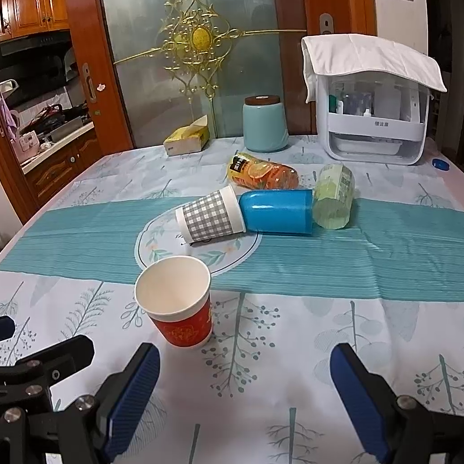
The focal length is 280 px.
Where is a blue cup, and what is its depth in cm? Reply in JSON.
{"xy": [270, 211], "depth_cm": 35.8}
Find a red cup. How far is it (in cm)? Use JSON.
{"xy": [172, 289], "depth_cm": 25.4}
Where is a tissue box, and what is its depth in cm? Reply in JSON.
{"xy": [190, 139], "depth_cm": 66.0}
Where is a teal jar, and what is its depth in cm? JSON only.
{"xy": [265, 118], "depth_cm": 57.0}
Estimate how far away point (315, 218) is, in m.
0.385
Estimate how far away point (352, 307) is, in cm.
29.1
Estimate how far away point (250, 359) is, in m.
0.262
